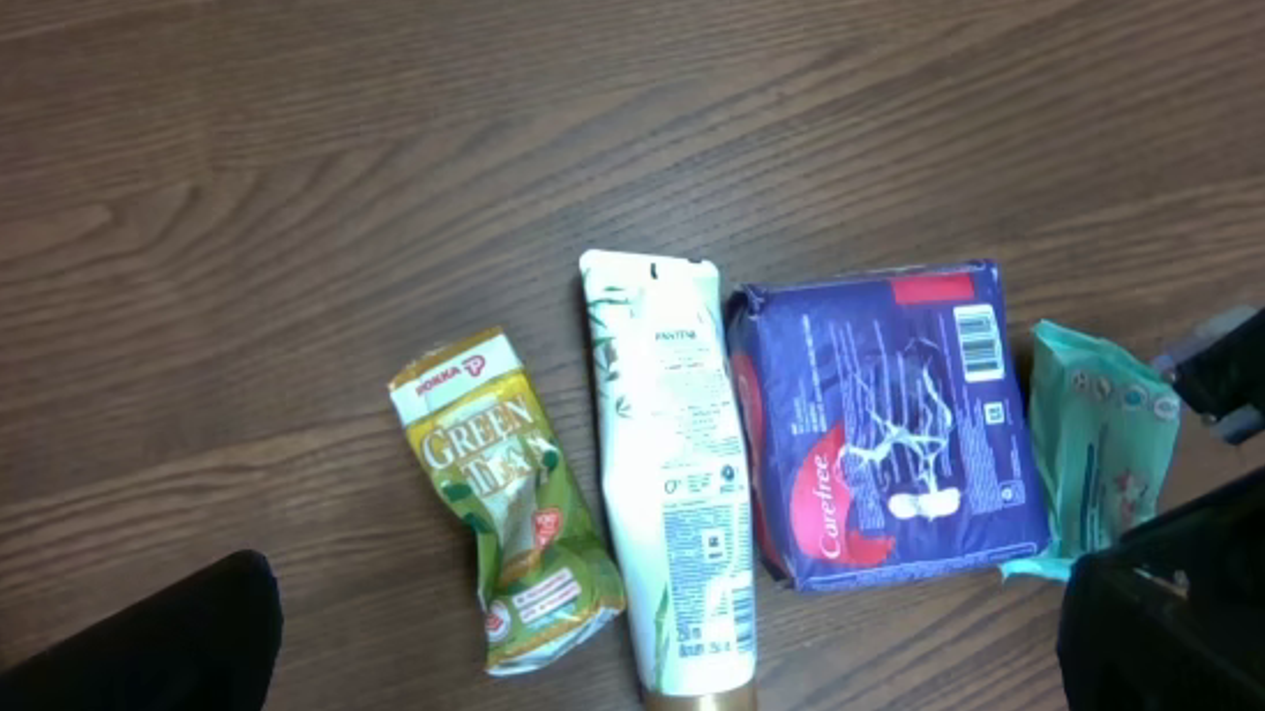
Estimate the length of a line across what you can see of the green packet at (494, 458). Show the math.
Actual size ≈ 12.8 cm
Edge pixels: (454, 345), (563, 651)
Size in the image = √((563 − 454)² + (651 − 345)²) = 325 px
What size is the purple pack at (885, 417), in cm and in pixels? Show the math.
Actual size ≈ 12.5 cm
Edge pixels: (863, 278), (911, 577)
Size in the image = √((911 − 863)² + (577 − 278)²) = 303 px
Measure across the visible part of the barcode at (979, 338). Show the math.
Actual size ≈ 3.2 cm
Edge pixels: (974, 306), (986, 379)
Size in the image = √((986 − 974)² + (379 − 306)²) = 74 px
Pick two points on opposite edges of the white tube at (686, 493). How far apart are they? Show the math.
Actual size ≈ 6.0 cm
Edge pixels: (606, 502), (747, 488)
Size in the image = √((747 − 606)² + (502 − 488)²) = 142 px
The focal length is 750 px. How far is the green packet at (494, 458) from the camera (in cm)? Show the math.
Depth = focal length × actual size / size in the image = 750 × 12.8 / 325 = 29.5 cm
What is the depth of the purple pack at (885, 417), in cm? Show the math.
Depth = focal length × actual size / size in the image = 750 × 12.5 / 303 = 30.9 cm
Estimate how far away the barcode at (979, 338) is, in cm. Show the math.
Depth = focal length × actual size / size in the image = 750 × 3.2 / 74 = 32.4 cm
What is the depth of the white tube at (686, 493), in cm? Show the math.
Depth = focal length × actual size / size in the image = 750 × 6.0 / 142 = 31.7 cm
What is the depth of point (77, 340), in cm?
33.0
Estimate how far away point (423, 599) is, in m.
0.332
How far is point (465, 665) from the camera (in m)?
0.330
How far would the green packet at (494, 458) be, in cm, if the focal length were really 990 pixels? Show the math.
Depth = focal length × actual size / size in the image = 990 × 12.8 / 325 = 39.0 cm
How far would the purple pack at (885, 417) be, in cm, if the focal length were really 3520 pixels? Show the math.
Depth = focal length × actual size / size in the image = 3520 × 12.5 / 303 = 145.2 cm
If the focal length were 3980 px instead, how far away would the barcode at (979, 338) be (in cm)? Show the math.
Depth = focal length × actual size / size in the image = 3980 × 3.2 / 74 = 172.1 cm
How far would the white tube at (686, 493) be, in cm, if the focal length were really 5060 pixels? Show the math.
Depth = focal length × actual size / size in the image = 5060 × 6.0 / 142 = 213.8 cm
